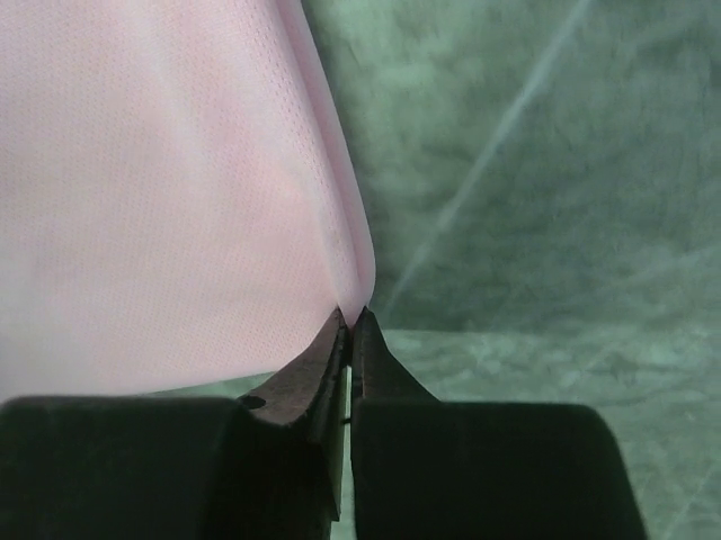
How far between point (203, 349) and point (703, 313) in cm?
17.1

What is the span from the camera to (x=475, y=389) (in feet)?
0.551

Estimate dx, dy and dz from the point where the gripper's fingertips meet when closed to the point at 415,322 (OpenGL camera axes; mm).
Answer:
(21, 0, -2)

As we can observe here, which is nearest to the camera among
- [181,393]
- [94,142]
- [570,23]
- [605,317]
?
[570,23]

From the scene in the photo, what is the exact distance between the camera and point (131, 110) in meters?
0.116

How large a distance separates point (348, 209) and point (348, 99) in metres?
0.030

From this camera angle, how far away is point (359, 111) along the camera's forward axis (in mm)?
112

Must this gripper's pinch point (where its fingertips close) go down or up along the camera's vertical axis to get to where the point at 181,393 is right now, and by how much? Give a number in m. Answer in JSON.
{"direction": "down", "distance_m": 0.034}

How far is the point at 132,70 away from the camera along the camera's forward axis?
0.359ft

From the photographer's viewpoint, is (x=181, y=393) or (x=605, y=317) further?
(x=181, y=393)

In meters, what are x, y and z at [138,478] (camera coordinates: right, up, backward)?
(-0.016, -0.015, -0.030)

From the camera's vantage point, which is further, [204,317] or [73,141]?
[204,317]

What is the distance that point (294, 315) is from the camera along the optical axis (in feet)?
0.496

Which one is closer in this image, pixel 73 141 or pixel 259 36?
pixel 259 36

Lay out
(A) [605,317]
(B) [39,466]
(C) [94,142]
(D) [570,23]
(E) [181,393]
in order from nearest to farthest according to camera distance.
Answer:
(B) [39,466], (D) [570,23], (C) [94,142], (A) [605,317], (E) [181,393]

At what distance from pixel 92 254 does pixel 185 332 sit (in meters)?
0.040

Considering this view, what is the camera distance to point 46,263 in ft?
0.484

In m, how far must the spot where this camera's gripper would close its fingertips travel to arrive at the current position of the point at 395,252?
0.030

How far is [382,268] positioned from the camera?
0.458ft

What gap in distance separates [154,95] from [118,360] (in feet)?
0.355

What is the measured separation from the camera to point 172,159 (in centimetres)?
12.2

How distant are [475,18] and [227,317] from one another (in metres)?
0.119

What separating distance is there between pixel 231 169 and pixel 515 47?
0.256ft

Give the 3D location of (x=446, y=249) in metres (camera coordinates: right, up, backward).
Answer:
(0.023, 0.006, -0.134)

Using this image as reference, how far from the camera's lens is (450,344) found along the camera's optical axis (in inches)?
6.13

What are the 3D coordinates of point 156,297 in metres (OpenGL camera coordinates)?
(-0.074, -0.010, -0.153)

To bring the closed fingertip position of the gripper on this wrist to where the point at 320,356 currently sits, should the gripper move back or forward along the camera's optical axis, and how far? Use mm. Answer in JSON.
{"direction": "back", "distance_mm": 47}
